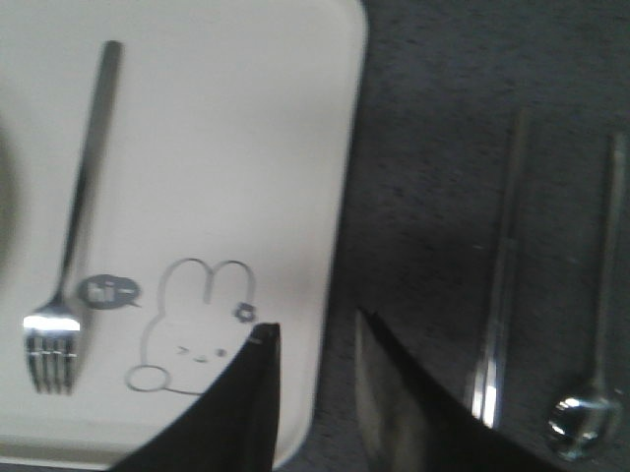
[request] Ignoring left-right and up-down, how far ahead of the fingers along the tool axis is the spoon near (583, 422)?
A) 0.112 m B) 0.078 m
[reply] A
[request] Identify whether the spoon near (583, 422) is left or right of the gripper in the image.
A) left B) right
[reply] B
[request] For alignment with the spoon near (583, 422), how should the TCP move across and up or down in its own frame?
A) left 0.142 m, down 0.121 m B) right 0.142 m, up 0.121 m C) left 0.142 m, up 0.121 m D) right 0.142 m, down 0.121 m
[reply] D
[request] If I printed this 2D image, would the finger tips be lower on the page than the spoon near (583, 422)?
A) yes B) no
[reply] B
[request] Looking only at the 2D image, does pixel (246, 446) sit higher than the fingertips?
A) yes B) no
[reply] B
